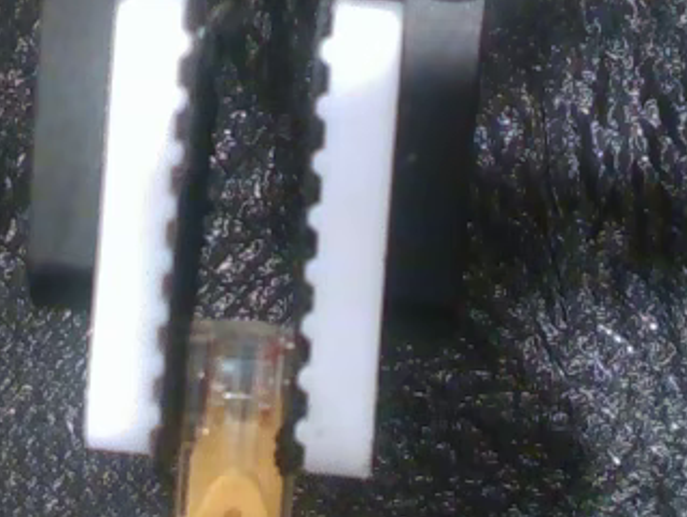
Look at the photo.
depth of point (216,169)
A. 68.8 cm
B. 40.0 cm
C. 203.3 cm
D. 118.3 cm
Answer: B
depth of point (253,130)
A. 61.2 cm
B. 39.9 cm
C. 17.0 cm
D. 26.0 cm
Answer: B
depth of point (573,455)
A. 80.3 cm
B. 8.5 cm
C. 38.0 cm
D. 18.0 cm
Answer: C
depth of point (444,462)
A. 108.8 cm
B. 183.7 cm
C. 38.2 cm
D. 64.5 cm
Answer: C
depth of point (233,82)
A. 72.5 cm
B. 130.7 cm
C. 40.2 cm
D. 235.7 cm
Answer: C
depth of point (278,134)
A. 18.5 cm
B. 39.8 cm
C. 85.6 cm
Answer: B
